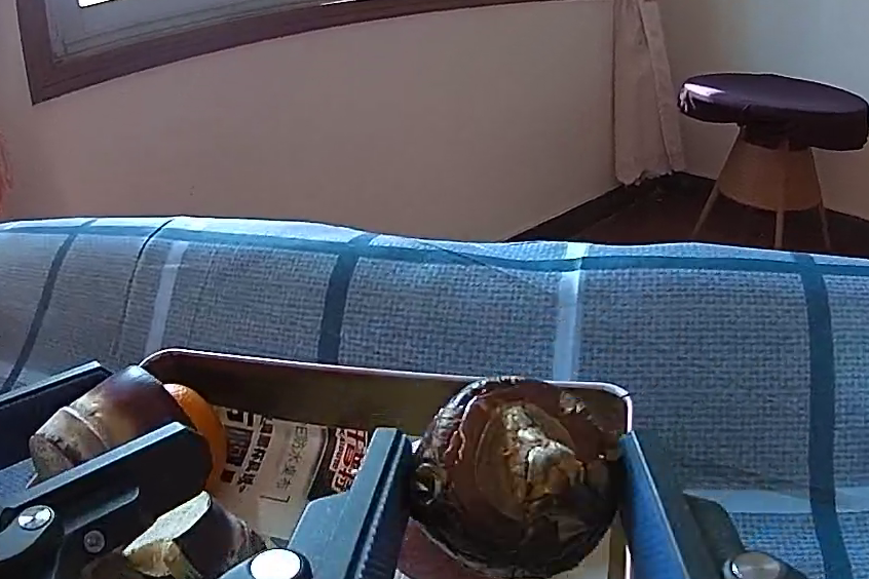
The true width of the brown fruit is 0.04 m.
